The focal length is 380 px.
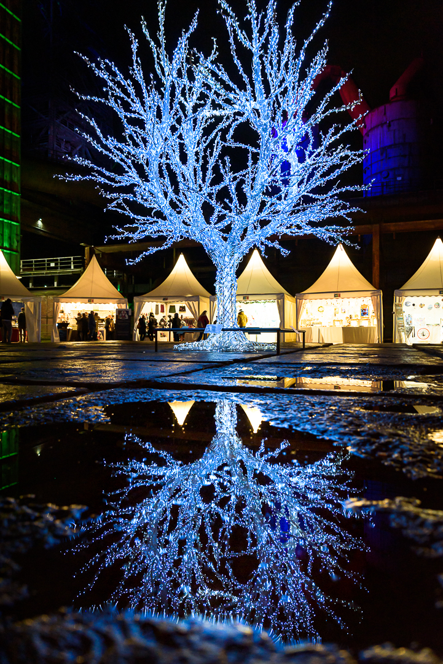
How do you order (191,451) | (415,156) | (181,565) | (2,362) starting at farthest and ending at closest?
(415,156) > (2,362) > (191,451) > (181,565)

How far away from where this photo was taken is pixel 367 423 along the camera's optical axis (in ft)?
3.53

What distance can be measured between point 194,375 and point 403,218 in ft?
53.8

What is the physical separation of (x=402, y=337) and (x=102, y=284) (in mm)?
11404

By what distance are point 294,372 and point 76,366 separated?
5.38 feet

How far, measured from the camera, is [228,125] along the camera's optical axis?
655cm

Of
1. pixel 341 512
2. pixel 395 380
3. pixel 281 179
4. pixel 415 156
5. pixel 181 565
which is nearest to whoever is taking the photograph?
pixel 181 565

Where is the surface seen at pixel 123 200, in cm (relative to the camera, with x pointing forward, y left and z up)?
(2027, 519, 700)

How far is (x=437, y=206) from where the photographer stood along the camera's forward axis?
47.7ft

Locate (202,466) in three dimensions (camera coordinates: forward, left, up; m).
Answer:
(0.72, 0.04, -0.26)

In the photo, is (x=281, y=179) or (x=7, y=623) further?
(x=281, y=179)

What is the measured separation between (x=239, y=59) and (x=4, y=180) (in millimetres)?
14665

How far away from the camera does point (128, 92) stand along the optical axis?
5906 mm

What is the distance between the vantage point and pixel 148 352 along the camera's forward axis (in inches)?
212

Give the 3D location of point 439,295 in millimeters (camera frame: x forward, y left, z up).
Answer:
(12102, -6898, 1159)

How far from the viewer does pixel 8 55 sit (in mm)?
16812

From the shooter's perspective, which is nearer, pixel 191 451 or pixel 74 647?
pixel 74 647

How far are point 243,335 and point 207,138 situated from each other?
346 cm

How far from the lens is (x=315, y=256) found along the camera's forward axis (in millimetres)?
19516

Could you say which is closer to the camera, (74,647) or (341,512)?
(74,647)

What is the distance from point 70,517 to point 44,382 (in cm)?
166

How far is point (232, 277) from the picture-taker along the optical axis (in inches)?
273

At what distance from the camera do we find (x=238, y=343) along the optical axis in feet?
22.1
